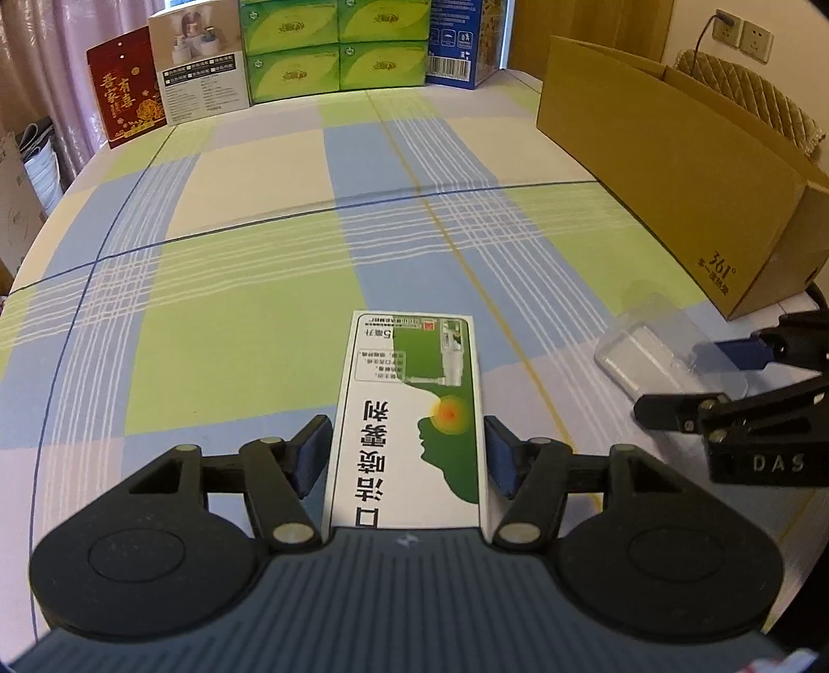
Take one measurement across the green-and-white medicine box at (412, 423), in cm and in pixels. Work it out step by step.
True size ≈ 5.3 cm
Edges: (335, 424), (483, 423)
Apparent size = √((483 − 335)² + (424 − 423)²) = 148 px
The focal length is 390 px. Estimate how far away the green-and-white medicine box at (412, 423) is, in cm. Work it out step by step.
Depth = focal length × true size / apparent size = 390 × 5.3 / 148 = 14.0 cm
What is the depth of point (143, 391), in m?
0.178
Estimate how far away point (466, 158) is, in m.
0.351
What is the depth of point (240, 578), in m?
0.046
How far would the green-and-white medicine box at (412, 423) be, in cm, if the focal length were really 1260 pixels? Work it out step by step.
Depth = focal length × true size / apparent size = 1260 × 5.3 / 148 = 45.1 cm
